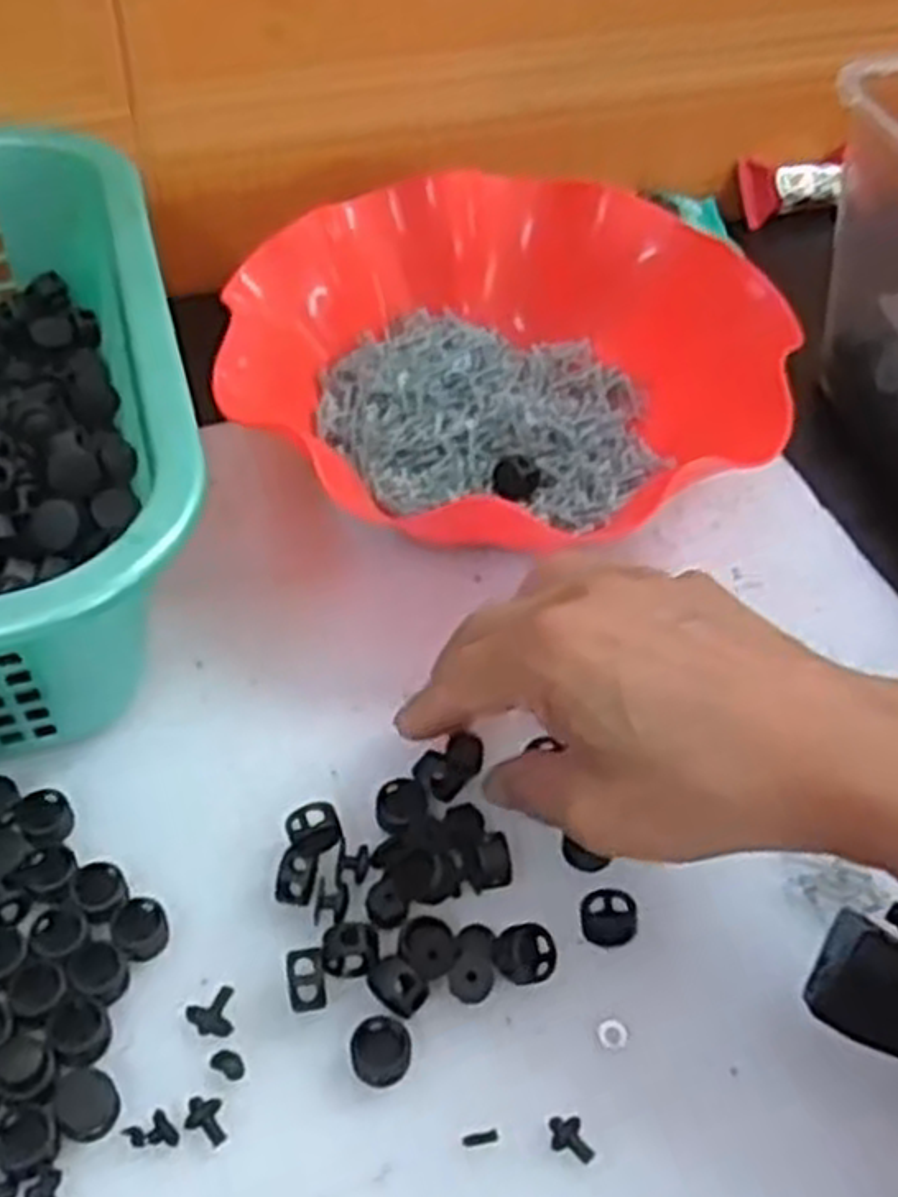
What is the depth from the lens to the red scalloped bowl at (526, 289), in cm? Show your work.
Opposite edges: (214, 356), (793, 401)
Real span across the view ~ 24.7 cm
Span in pixels = sqrt((793 - 214)**2 + (401 - 356)**2) = 581 px
Focal length ~ 1190 px
Depth = focal length * real span / span in pixels = 1190 * 24.7 / 581 = 50.6 cm
